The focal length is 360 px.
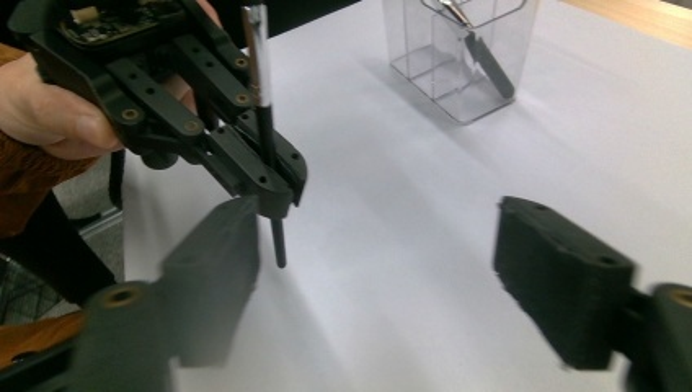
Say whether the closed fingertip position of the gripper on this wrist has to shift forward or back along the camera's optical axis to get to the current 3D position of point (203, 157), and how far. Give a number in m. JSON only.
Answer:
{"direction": "forward", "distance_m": 0.027}

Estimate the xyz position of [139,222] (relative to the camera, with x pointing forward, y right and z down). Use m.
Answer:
(0.301, -0.176, 0.024)

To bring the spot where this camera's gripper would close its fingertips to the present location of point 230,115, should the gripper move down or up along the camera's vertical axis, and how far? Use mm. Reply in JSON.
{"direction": "up", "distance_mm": 42}

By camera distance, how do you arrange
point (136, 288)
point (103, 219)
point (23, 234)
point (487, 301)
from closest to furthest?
point (136, 288)
point (487, 301)
point (23, 234)
point (103, 219)

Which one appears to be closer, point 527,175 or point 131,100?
point 131,100

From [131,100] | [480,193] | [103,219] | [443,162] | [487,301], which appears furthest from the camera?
[103,219]

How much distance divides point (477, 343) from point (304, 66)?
0.33 metres

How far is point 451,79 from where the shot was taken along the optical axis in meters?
0.28

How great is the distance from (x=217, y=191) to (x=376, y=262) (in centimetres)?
15.5

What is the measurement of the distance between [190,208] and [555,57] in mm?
357

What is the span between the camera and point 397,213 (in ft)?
0.84

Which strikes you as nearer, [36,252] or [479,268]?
[479,268]

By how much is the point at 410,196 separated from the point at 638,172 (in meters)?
0.15

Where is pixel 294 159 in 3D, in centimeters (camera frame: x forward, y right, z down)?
(14.4, -2.0, -1.5)

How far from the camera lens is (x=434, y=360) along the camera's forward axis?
192mm

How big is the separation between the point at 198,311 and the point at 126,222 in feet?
0.95

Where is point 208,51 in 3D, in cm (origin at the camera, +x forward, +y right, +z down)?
(15.9, -6.2, -6.5)

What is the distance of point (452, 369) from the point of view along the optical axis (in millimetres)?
188

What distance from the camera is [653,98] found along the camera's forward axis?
27.5cm

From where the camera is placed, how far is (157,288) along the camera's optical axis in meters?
0.06

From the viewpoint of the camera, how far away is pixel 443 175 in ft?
0.88

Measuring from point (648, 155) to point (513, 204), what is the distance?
0.759ft

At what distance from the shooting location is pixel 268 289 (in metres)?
0.24

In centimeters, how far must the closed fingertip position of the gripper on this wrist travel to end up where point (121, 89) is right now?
11.3

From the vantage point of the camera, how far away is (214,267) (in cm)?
6.6

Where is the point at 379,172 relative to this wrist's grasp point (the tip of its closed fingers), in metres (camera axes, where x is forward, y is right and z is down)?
(0.171, 0.018, -0.025)

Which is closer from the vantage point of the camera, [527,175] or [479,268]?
[479,268]
